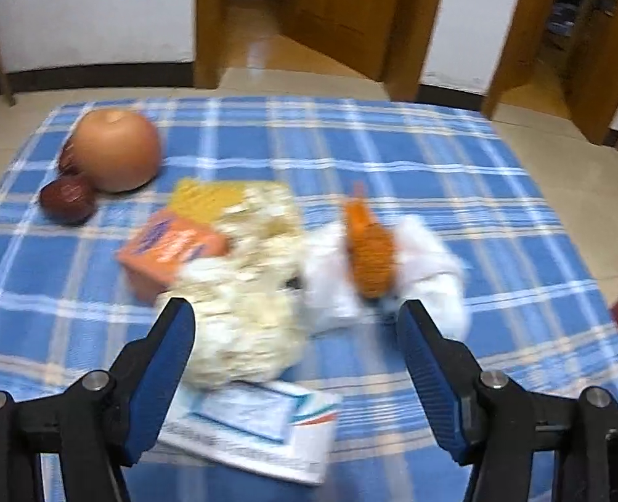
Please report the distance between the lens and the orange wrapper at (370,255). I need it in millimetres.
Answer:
205 mm.
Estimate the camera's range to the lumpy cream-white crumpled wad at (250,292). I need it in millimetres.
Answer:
165 mm.
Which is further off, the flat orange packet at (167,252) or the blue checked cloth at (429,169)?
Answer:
The blue checked cloth.
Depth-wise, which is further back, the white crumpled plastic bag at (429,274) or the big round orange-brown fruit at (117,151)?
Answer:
The big round orange-brown fruit.
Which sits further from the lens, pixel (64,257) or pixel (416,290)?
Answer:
Pixel (64,257).
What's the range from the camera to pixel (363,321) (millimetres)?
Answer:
235 mm.
